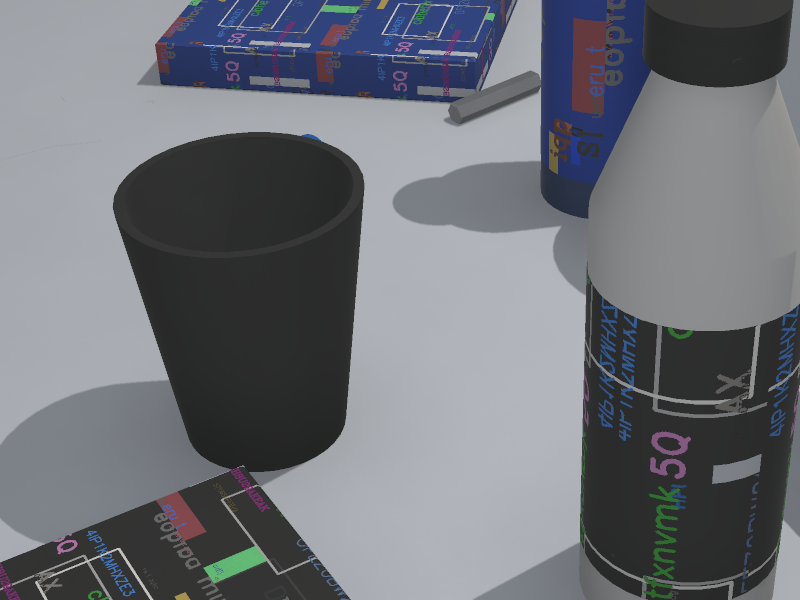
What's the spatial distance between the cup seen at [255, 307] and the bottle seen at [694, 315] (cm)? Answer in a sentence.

The bottle seen at [694, 315] lies at a distance from the cup seen at [255, 307] of about 12.9 cm.

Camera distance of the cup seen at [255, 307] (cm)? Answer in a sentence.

The scene depth at the cup seen at [255, 307] is 40.7 cm.

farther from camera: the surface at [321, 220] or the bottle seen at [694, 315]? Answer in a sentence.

For the surface at [321, 220] versus the bottle seen at [694, 315], the deeper object is the surface at [321, 220].

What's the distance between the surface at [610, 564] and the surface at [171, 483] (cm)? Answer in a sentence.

In the real scene, the surface at [610, 564] and the surface at [171, 483] are separated by 13.7 cm, point to point.

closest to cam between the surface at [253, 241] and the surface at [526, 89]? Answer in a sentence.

Of the surface at [253, 241] and the surface at [526, 89], the camera is closer to the surface at [253, 241].

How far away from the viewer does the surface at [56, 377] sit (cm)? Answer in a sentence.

From the viewpoint of this photo, the surface at [56, 377] is 49.3 cm away.

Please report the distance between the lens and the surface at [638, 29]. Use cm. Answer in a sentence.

The surface at [638, 29] lies at roughly 51.8 cm from the camera.

